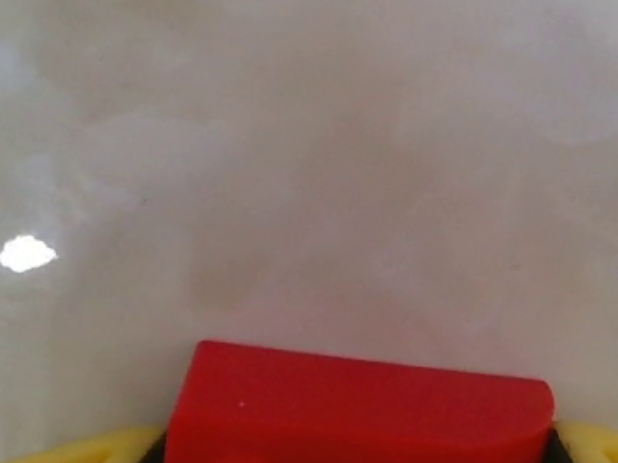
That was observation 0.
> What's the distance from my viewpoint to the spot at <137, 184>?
8.6 cm
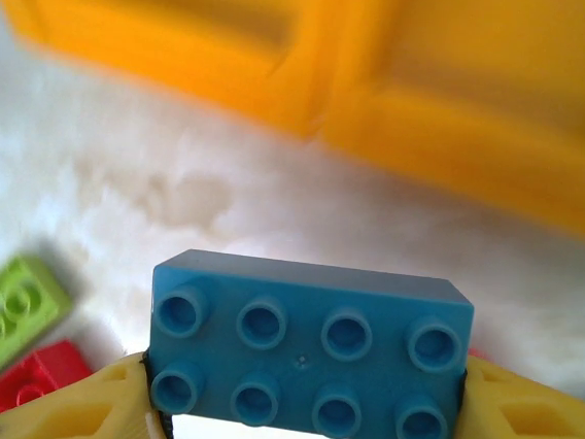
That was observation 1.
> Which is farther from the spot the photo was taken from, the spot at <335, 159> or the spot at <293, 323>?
The spot at <335, 159>
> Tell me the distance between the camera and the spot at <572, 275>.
15.3 cm
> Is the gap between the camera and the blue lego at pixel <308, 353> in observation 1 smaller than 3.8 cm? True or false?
False
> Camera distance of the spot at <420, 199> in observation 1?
16.3 cm
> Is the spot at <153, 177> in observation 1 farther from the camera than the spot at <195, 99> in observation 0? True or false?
True
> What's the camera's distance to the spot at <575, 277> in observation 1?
15.3 cm
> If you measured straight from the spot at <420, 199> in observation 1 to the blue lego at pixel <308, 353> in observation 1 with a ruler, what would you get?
10.4 cm
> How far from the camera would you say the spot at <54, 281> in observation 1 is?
18.2 cm
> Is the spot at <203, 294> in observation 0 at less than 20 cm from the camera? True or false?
True
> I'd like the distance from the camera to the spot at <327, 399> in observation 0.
8.2 cm
